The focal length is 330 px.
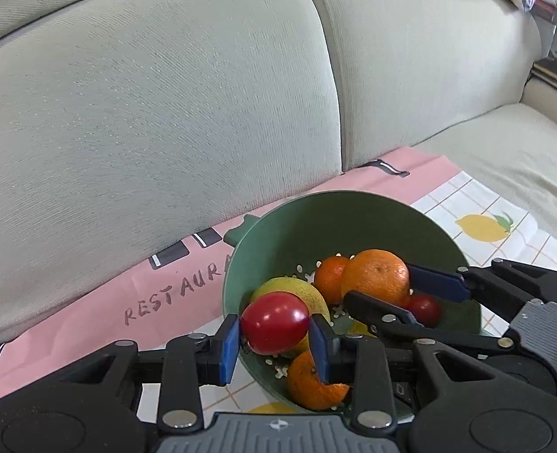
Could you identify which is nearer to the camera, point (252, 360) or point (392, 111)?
point (252, 360)

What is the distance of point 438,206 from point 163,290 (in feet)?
1.126

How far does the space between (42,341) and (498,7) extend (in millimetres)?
1106

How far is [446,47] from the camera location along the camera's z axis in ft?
1.616

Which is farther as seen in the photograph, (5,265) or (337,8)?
(337,8)

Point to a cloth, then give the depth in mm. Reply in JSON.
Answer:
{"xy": [107, 298], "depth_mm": 314}

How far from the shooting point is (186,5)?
0.966 feet

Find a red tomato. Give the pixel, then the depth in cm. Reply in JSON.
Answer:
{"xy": [274, 323], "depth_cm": 13.7}

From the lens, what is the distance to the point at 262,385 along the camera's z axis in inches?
7.18

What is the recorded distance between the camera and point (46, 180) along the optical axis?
27.0 cm

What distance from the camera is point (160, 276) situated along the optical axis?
326mm

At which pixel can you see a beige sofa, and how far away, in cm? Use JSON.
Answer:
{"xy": [521, 178], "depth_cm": 43.0}

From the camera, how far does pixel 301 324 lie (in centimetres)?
14.0

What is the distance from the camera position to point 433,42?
473mm

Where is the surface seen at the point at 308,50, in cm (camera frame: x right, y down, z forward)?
(3.8, -22.3, 37.7)

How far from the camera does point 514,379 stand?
0.200ft

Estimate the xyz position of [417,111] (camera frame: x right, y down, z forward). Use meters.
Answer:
(0.237, -0.200, 0.509)

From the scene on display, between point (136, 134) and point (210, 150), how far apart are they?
0.084 m

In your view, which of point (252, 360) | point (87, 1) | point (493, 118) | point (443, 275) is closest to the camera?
point (443, 275)

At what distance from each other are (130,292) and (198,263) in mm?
79
